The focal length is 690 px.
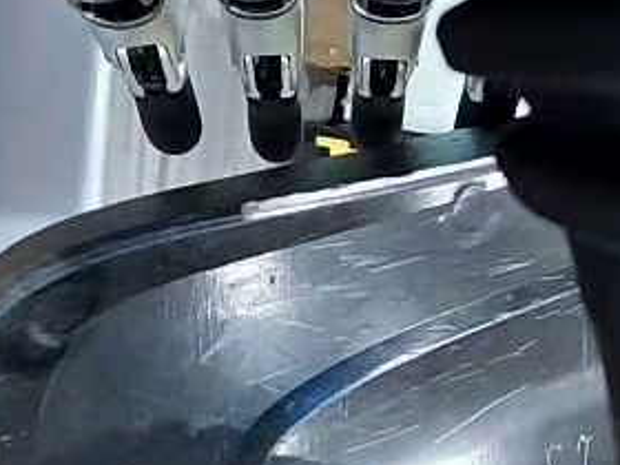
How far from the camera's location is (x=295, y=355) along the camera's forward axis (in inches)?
6.55

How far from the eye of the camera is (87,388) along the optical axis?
0.147 meters

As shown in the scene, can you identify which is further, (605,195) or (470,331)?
(470,331)

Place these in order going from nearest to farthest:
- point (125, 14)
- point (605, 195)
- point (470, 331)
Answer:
point (605, 195) → point (125, 14) → point (470, 331)

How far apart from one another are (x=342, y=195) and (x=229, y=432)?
72 mm

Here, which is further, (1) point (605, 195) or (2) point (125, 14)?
(2) point (125, 14)

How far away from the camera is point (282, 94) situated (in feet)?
0.520

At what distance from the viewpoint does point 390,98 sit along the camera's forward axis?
15.7 cm

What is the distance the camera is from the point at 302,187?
0.130 meters

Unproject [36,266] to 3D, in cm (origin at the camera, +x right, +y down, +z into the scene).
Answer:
(-4.7, 0.6, 12.0)

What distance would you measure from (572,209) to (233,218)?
7.5 centimetres

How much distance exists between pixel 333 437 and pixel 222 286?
53 mm

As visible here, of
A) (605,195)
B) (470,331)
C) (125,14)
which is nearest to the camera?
(605,195)

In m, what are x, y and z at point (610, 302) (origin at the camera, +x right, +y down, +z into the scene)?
(0.027, 0.006, 0.062)

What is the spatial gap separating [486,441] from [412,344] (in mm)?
43

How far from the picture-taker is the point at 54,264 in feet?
0.396

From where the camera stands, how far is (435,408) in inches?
7.33

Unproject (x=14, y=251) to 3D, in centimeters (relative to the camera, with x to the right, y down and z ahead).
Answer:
(-5.2, 0.4, 12.2)

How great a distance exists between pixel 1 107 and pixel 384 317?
0.955 feet

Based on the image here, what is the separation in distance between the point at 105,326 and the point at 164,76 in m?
0.053

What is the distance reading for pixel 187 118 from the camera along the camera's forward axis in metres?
0.157

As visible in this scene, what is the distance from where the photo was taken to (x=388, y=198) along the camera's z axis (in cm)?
13.4
